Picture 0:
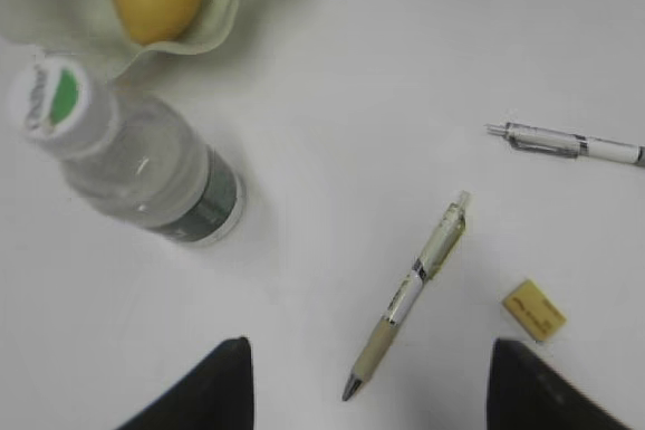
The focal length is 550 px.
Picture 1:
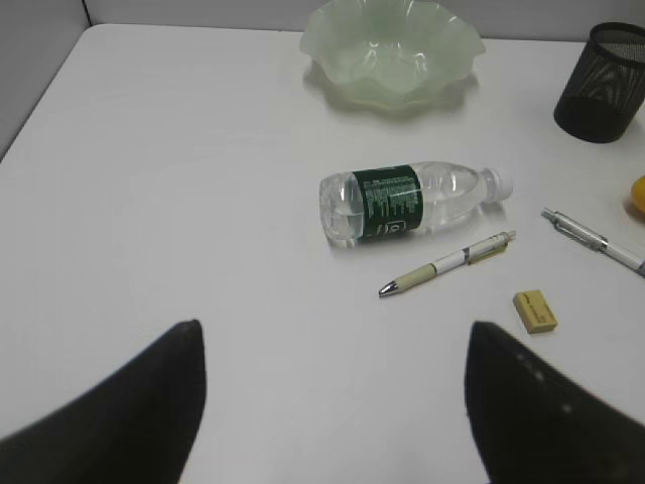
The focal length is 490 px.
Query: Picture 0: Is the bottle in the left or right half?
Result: left
